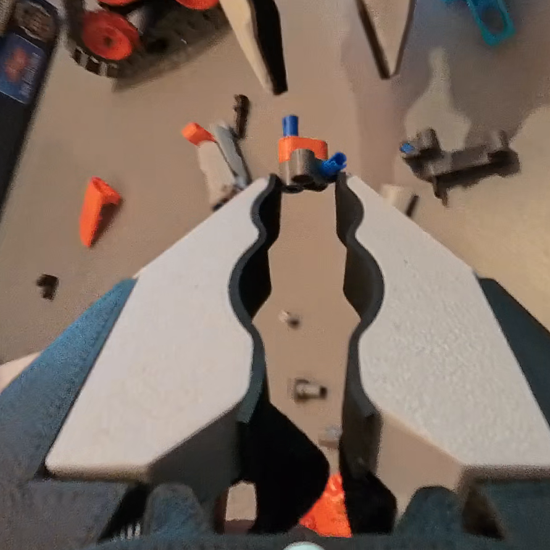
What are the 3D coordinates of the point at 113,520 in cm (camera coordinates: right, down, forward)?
(-1.9, 2.8, 6.3)

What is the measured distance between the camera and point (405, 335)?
82 millimetres

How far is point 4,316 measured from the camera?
0.362 m

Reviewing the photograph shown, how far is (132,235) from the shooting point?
300 millimetres

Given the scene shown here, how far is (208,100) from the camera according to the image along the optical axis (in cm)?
29.3

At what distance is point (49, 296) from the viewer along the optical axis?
1.087 ft

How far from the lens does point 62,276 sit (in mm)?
333

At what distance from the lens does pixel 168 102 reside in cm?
31.6

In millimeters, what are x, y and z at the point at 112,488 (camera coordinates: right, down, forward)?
(-19, 25, 65)

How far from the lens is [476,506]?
0.062 metres

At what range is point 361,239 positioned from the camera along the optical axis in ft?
0.339
